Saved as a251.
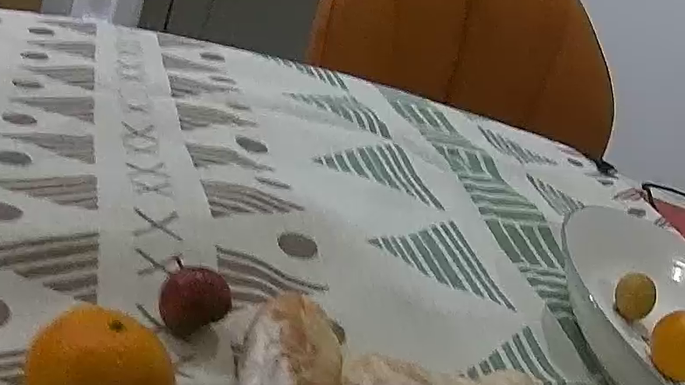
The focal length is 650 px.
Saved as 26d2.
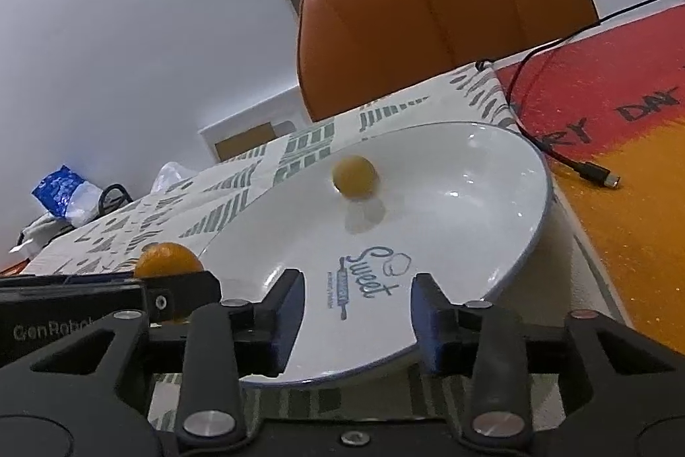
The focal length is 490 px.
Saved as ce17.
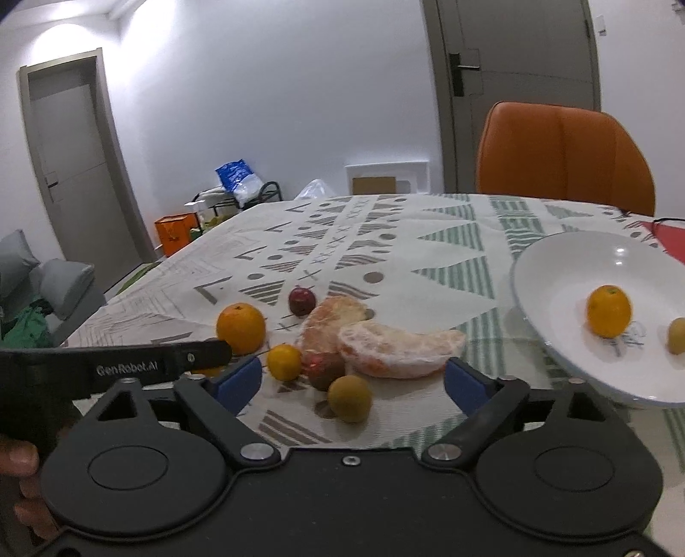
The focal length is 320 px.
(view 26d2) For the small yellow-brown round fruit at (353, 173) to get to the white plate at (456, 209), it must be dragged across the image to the right.
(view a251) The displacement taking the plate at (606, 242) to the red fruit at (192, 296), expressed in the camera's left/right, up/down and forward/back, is 22.6 centimeters to the left, 2.6 centimeters down and 12.5 centimeters back.
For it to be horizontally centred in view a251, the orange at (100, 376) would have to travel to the right.
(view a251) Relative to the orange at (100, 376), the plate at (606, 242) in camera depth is farther.
